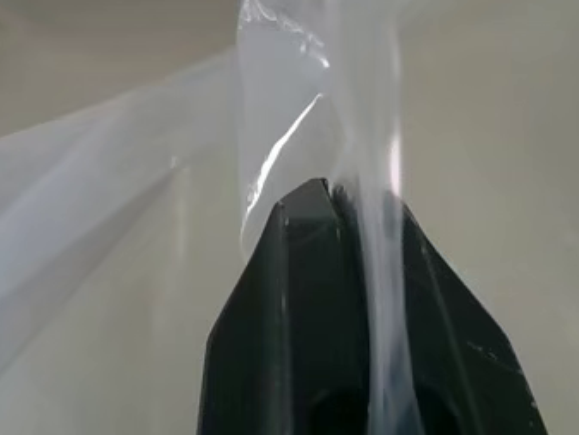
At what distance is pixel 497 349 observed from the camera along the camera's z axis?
0.228ft

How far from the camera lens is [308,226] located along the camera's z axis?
3.06 inches

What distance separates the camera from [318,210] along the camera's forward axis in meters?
0.081

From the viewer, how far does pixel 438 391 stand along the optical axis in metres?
0.064

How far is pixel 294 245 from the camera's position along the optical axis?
0.075m

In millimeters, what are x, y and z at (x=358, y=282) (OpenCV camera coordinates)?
(7, 7, 73)

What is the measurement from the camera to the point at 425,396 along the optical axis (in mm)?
65

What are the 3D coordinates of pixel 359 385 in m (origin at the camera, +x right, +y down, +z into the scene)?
(0.007, 0.016, 0.064)

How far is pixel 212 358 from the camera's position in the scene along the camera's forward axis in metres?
0.070

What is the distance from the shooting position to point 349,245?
77 mm

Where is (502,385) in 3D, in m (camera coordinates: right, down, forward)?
(0.020, 0.016, 0.066)

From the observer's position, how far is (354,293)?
7.1 cm
